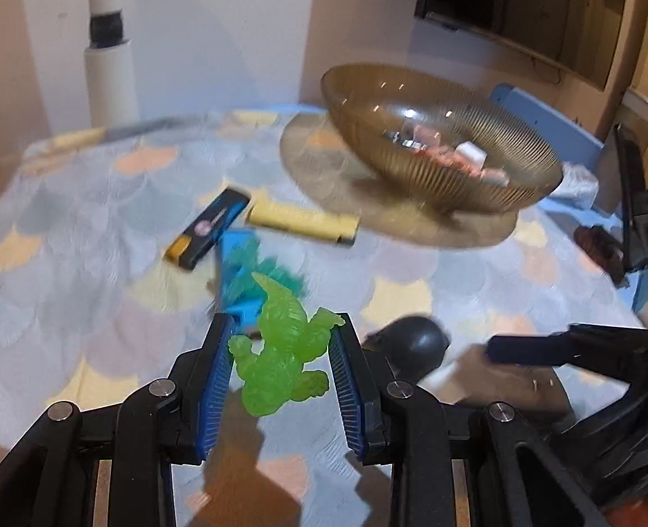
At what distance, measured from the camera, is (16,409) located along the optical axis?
0.380ft

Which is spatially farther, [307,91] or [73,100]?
[307,91]

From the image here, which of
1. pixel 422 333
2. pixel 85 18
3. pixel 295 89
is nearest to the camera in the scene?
pixel 422 333

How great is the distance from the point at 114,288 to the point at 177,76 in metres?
0.275

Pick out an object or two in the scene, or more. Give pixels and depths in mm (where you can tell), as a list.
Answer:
- translucent green dinosaur toy [283, 360]: 107 mm
- teal dinosaur toy [266, 273]
- patterned tablecloth [2, 309]: 149 mm
- black lighter [207, 228]: 223 mm
- yellow lighter [303, 222]: 248 mm
- amber ribbed glass bowl [440, 140]

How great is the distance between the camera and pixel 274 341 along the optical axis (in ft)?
0.366

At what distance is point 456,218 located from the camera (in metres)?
0.301

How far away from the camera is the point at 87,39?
9.47 inches

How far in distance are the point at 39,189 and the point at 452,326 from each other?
13.12 inches

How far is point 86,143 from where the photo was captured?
9.64 inches

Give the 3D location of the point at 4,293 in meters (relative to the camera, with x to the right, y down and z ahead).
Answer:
(-0.209, 0.026, 0.157)

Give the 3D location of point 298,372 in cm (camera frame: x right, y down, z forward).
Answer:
(-0.8, 3.5, 10.8)

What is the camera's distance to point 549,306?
24.3cm

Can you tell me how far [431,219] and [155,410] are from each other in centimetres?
26.9

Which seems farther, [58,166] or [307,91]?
[307,91]

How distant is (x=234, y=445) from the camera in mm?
143

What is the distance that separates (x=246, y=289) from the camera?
191 millimetres

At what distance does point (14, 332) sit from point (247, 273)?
155 millimetres
